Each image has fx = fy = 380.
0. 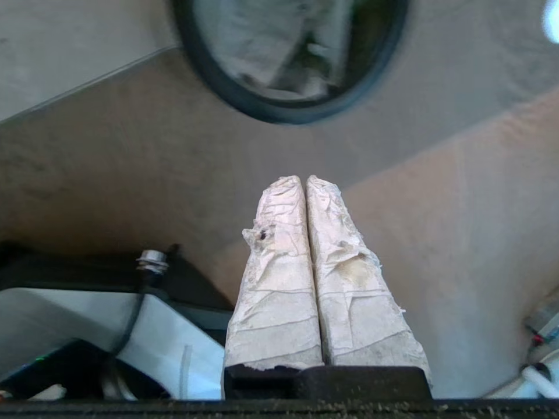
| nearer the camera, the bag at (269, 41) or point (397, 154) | The bag at (269, 41). |
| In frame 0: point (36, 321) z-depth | 42.3 cm. |
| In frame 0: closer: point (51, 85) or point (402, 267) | Point (51, 85). |
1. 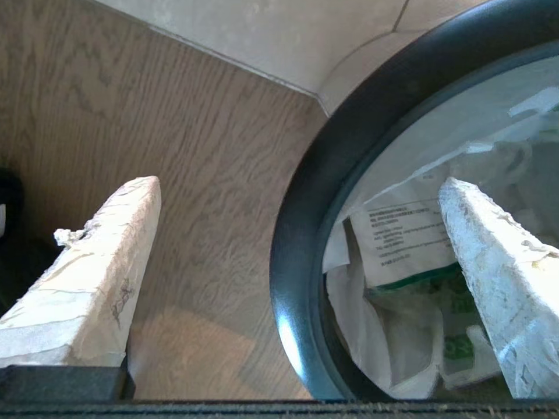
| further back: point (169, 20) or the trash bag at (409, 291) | Point (169, 20). |
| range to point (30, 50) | 47.7 cm. |
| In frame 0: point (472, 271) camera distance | 93.2 cm. |
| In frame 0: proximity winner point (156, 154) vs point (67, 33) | Point (67, 33). |
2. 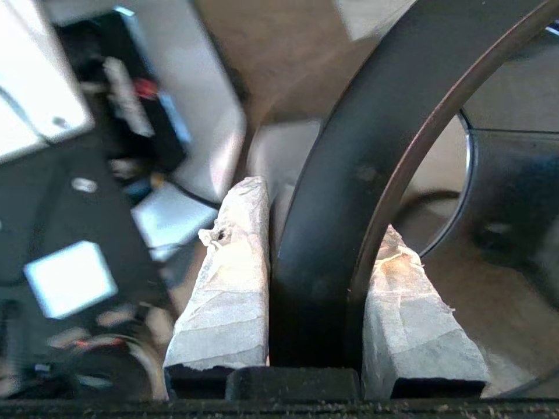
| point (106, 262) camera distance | 36.7 cm. |
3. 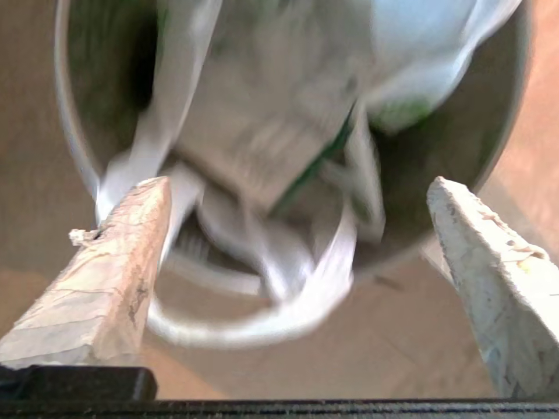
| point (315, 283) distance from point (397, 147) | 11.7 cm. |
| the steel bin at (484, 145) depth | 20.9 cm. |
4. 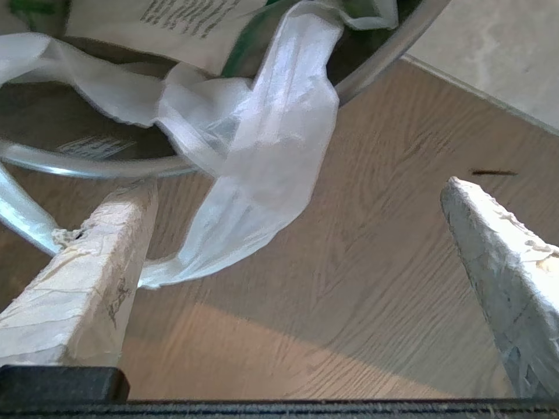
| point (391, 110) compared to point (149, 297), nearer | Point (391, 110). |
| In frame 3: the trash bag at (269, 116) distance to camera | 27.9 cm. |
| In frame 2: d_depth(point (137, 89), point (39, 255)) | 23.8 cm. |
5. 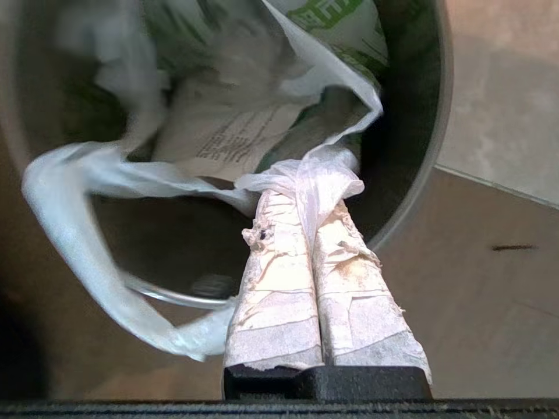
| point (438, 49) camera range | 16.0 cm. |
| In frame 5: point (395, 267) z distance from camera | 50.6 cm. |
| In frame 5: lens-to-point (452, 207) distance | 48.6 cm. |
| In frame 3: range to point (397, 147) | 25.6 cm. |
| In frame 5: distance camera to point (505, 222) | 48.6 cm. |
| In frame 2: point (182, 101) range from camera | 59.5 cm. |
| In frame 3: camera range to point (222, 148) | 25.0 cm. |
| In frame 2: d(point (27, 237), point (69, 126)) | 11.5 cm. |
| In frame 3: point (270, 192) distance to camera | 25.8 cm. |
